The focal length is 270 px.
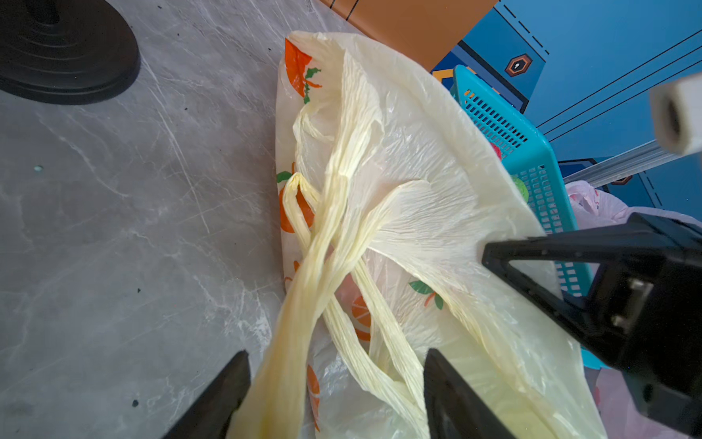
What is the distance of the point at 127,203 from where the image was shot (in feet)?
0.674

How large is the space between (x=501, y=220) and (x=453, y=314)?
0.068 m

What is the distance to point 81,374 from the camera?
0.165 meters

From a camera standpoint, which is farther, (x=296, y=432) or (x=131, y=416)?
(x=131, y=416)

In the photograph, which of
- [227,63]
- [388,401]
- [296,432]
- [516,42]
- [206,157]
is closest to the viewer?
[296,432]

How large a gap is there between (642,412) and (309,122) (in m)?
0.240

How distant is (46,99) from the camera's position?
7.62 inches

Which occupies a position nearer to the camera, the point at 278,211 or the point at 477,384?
the point at 477,384

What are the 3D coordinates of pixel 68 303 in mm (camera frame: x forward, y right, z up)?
(171, -188, -52)

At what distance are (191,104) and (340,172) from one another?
199 mm

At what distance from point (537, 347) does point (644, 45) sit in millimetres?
665

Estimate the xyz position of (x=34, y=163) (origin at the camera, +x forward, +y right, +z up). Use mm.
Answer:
(182, -229, 38)

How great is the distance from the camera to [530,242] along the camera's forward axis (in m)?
0.173

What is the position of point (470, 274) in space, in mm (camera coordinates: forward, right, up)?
(186, 81, -35)

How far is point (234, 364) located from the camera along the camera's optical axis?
84 mm

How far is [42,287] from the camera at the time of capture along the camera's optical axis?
166mm

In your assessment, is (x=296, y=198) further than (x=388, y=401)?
Yes

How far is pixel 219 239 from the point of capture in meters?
0.235

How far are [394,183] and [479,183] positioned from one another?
5.8 centimetres

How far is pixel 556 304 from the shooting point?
17.0 cm

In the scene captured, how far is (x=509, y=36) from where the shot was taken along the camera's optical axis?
0.511 meters

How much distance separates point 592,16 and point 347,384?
67.7cm

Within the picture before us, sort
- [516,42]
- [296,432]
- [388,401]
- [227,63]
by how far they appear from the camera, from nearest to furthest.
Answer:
[296,432] < [388,401] < [227,63] < [516,42]
